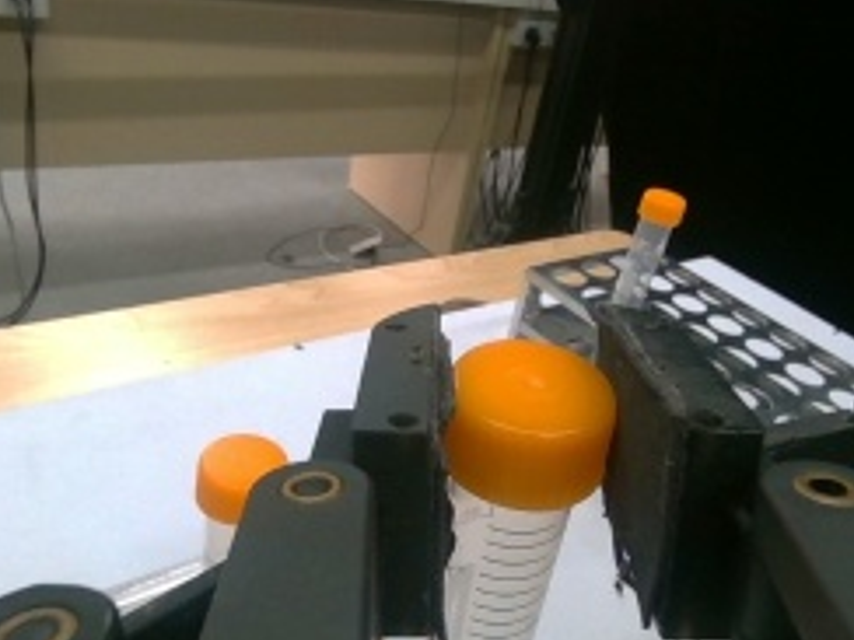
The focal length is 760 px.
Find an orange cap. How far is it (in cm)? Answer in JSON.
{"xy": [530, 424], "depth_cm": 8.3}
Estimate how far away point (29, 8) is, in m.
1.234
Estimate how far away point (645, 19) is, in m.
1.408
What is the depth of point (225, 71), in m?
1.468
